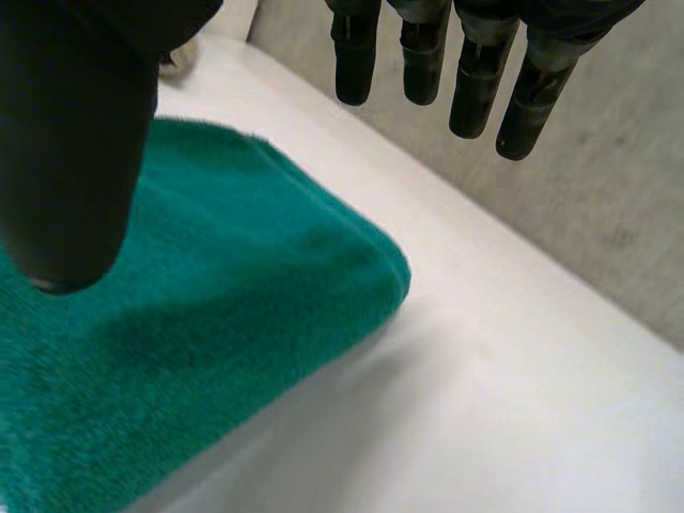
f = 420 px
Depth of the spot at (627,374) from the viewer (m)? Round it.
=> The camera is 0.38 metres from the spot at (627,374).
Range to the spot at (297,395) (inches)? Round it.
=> I'd say 8 inches.
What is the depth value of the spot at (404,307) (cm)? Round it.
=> Maybe 30 centimetres.
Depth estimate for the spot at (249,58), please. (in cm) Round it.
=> 76 centimetres, roughly.
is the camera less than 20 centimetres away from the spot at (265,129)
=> no
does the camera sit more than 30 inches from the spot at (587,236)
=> no
